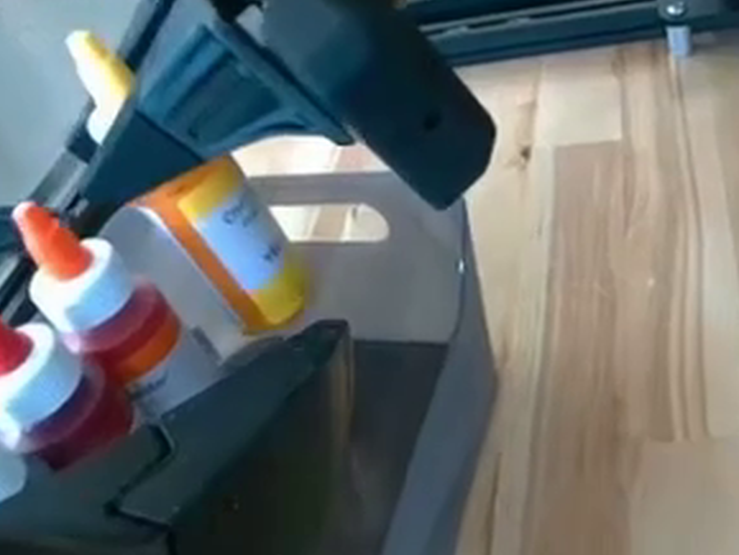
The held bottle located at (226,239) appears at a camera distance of 30 cm.
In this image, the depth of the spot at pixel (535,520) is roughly 27 cm.
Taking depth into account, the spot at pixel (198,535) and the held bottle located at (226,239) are 24 cm apart.
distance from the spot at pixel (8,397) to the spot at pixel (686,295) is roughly 23 cm
